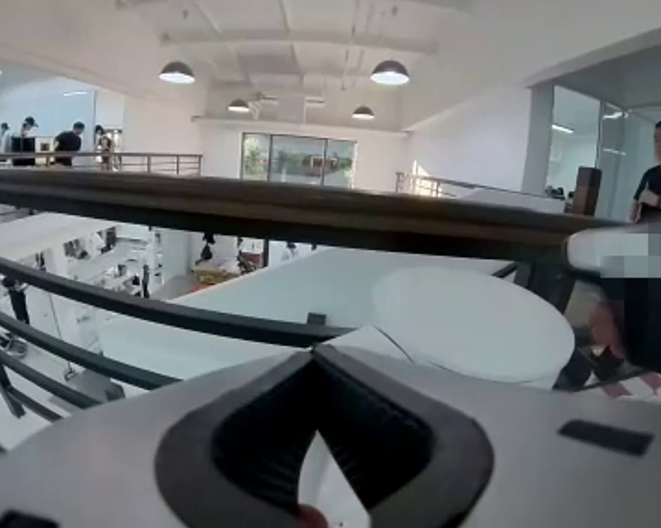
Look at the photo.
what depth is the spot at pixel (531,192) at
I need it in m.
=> 2.74 m
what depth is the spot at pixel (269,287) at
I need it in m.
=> 2.07 m
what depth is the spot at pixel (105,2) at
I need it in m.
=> 2.25 m
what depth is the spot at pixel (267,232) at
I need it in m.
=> 0.36 m
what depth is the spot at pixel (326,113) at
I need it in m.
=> 5.65 m
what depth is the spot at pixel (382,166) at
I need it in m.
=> 5.77 m
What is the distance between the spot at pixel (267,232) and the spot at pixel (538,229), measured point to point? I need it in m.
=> 0.39 m
